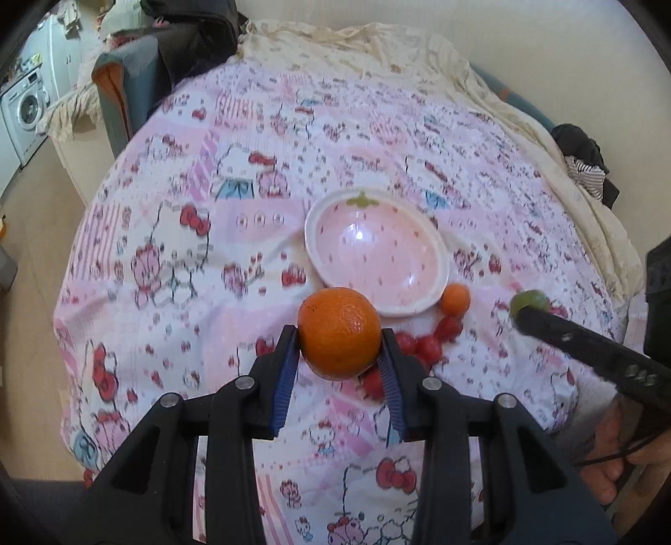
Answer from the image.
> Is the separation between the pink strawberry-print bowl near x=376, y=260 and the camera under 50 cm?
Yes
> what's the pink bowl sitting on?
the Hello Kitty sheet
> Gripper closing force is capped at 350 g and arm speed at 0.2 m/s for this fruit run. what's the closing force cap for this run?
350 g
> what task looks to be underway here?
The gripper is picking and placing fruit, probably into the bowl.
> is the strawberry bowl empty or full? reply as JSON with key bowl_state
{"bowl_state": "empty"}
